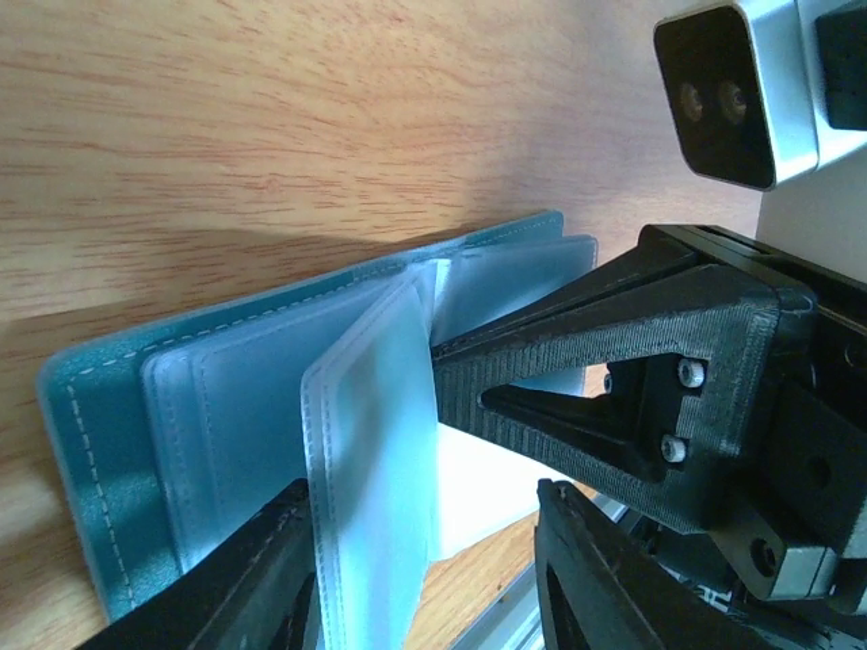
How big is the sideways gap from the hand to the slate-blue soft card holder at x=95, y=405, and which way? Left: 2.0 inches.
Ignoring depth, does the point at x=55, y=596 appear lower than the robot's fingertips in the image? Yes.
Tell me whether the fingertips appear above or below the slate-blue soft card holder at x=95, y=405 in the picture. Below.
